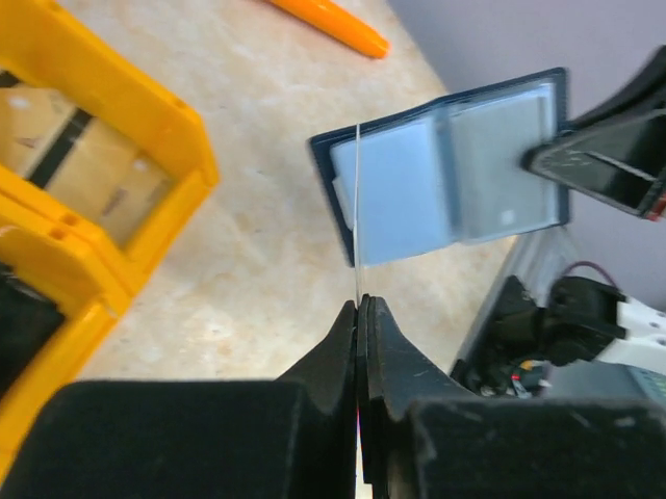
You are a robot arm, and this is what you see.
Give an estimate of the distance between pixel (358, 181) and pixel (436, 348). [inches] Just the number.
12.0
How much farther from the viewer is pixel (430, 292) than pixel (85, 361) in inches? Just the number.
9.5
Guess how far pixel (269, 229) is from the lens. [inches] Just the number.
16.7
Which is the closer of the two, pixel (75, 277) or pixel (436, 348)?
pixel (75, 277)
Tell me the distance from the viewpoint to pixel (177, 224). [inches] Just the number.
13.5
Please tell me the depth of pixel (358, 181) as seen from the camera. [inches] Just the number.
10.4
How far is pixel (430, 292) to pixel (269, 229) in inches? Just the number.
8.5
